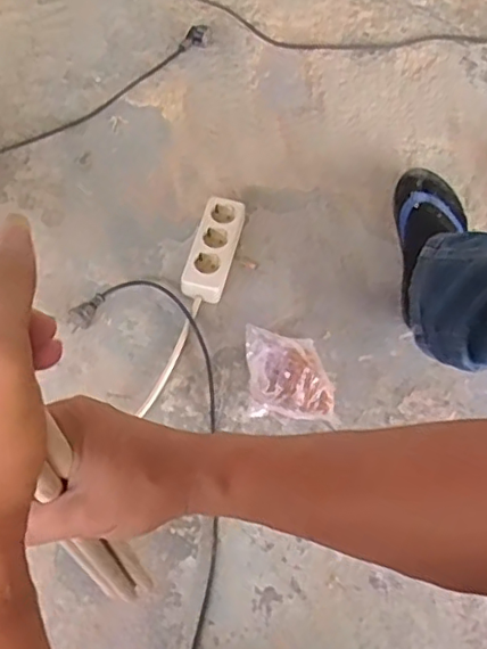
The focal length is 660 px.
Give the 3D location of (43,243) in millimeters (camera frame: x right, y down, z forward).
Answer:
(-297, -121, 965)

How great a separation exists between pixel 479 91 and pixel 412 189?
31.3 centimetres

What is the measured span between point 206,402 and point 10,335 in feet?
2.16

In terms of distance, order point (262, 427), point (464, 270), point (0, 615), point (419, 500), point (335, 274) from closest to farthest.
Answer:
1. point (0, 615)
2. point (419, 500)
3. point (464, 270)
4. point (262, 427)
5. point (335, 274)

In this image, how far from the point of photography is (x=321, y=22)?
1.27 meters

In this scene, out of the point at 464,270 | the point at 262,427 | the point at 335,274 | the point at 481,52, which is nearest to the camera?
the point at 464,270

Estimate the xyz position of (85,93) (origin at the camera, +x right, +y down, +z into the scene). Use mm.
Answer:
(-277, -405, 1136)

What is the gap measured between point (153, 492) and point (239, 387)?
49.9cm

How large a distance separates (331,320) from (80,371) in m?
0.35

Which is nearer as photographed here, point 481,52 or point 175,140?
point 175,140

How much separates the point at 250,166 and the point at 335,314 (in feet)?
0.95

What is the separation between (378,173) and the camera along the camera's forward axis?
1.06 meters

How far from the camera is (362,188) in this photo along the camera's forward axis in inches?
40.92

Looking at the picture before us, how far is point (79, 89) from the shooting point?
3.732 ft

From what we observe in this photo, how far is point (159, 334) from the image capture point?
0.91 meters

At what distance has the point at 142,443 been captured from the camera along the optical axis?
14.87 inches

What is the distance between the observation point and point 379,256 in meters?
0.98

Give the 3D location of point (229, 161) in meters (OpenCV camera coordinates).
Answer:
(-0.023, -0.265, 1.064)

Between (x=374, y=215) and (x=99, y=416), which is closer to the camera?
(x=99, y=416)

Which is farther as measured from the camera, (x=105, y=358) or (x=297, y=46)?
(x=297, y=46)

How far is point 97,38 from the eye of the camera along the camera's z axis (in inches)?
46.95

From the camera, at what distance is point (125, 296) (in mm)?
929

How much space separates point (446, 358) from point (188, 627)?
16.76 inches
